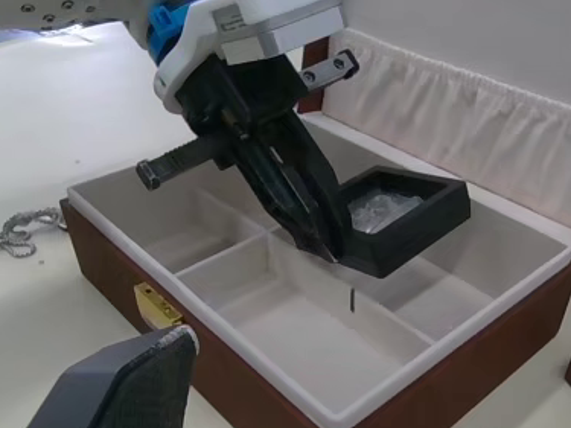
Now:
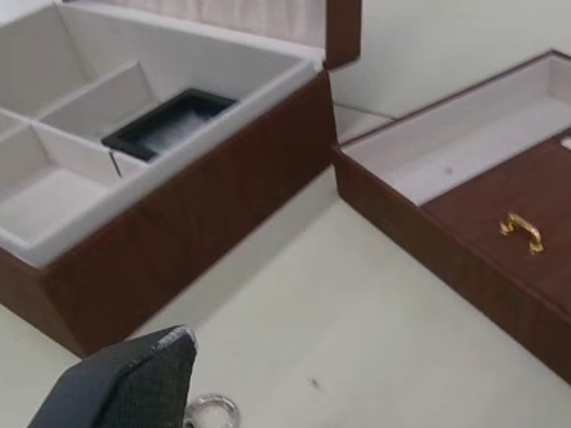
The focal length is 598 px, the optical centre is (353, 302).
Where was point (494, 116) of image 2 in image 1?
out of view
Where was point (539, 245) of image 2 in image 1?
out of view
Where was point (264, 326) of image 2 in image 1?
out of view
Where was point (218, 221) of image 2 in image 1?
[468, 395]
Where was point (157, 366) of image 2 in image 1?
on the gripper
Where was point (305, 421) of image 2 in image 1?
out of view
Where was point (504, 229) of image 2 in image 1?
out of view
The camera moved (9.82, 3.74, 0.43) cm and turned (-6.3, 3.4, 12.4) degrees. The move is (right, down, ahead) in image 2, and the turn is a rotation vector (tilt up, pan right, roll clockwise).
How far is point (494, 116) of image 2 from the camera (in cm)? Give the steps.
Match in image 1: out of view, so can't triangulate
Estimated depth ~ 32.0 cm
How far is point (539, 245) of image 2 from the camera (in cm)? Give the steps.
Match in image 1: out of view, so can't triangulate
Estimated depth ~ 22.4 cm
